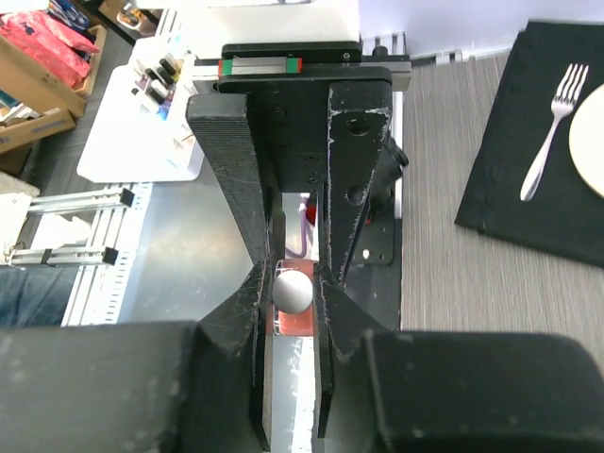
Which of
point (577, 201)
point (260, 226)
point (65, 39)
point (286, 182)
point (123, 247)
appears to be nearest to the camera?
point (260, 226)

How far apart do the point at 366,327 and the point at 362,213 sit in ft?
0.268

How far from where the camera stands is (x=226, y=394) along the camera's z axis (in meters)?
0.048

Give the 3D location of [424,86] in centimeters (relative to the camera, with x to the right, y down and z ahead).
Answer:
(19.1, -22.1, 58.0)

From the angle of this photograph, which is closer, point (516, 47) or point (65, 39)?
point (516, 47)

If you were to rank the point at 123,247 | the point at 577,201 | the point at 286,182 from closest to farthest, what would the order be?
the point at 286,182
the point at 577,201
the point at 123,247

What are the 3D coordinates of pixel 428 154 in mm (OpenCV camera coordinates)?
(182, -104, 536)

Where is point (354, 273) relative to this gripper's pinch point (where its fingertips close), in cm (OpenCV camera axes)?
(7.3, 4.7, 36.0)

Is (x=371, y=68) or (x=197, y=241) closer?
(x=371, y=68)

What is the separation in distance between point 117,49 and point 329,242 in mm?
2807

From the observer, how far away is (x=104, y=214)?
0.718 m

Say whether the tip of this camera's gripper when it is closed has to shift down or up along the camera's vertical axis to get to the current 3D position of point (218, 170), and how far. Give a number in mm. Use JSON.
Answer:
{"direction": "up", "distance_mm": 40}

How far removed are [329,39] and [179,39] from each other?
794 millimetres

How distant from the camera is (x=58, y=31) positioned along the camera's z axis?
2211 millimetres

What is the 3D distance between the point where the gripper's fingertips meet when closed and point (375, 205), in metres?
0.362

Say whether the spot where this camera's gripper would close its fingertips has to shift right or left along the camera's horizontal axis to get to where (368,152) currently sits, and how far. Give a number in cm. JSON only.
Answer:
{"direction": "right", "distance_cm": 2.6}

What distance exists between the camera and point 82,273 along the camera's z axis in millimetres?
681

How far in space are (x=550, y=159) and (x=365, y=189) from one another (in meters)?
0.439

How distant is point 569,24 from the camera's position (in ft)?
1.717

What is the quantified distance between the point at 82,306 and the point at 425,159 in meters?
0.630

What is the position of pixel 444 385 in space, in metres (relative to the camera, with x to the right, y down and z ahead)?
(0.012, 0.013, 0.031)

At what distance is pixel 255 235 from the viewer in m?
0.162

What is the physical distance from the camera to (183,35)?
31.28 inches

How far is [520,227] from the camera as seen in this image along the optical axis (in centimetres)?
44.9

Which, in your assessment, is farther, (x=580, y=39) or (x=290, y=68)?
(x=580, y=39)

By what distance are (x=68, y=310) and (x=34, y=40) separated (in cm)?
219.1

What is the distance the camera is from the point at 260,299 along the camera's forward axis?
10.1 cm
